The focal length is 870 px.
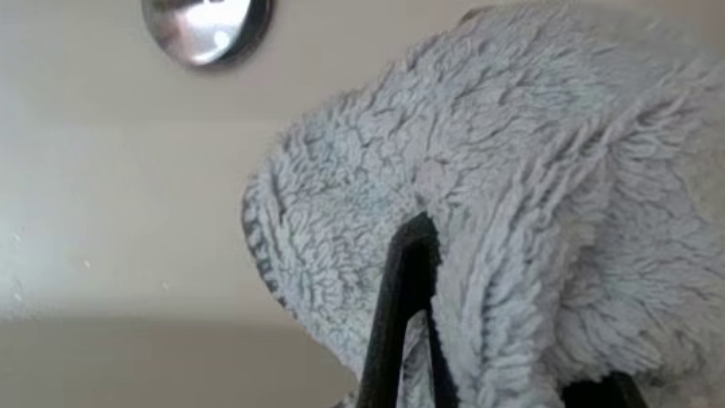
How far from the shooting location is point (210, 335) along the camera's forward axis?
43.0cm

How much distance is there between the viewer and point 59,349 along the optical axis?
1.509ft

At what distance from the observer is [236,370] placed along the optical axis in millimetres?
406

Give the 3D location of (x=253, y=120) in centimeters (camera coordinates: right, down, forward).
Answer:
(-5.4, -4.1, 44.1)

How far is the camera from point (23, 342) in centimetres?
47.3

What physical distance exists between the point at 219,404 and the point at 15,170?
0.21 metres

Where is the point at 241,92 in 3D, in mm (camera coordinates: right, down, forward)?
(-60, -55, 446)

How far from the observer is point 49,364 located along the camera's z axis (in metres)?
0.45

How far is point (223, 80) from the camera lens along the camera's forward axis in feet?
1.48

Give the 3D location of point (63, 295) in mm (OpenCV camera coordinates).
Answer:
(-164, 51, 485)

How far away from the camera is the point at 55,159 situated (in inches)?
19.67

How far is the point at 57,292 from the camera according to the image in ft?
1.60

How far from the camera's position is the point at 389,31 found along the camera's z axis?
394 millimetres
